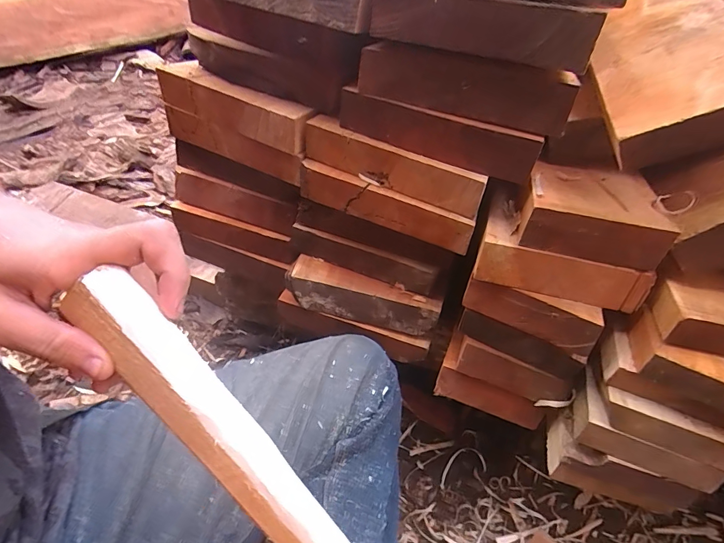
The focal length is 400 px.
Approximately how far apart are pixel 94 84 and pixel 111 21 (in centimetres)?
34.5

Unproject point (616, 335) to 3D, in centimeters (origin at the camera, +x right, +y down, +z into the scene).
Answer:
(25.0, 6.3, 38.7)

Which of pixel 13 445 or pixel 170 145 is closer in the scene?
pixel 13 445

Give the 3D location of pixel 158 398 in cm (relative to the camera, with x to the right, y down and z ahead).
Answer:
(-9.8, 6.1, 19.3)

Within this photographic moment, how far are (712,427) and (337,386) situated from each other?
13.51 inches

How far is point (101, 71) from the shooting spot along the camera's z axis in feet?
5.37

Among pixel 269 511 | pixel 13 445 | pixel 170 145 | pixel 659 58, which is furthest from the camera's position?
pixel 170 145

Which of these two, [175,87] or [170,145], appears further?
[170,145]

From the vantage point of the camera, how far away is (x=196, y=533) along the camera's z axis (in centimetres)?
34.9

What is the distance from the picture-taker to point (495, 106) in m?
0.35

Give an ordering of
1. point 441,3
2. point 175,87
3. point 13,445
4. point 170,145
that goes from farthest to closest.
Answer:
point 170,145 → point 175,87 → point 441,3 → point 13,445

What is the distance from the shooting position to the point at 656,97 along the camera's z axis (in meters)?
0.32

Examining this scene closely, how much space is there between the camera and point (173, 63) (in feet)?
5.71

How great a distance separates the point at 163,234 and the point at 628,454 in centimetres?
43.3

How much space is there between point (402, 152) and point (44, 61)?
1783 millimetres

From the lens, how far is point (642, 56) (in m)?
0.39

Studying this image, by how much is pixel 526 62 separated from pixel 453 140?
0.266 feet

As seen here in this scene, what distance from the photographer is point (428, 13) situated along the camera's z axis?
0.33m

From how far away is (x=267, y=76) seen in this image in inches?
17.99

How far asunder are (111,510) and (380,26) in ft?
1.54

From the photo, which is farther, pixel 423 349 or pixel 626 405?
pixel 423 349

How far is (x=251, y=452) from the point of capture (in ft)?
0.63

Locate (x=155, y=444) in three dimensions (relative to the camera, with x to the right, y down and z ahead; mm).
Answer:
(-191, 160, 371)
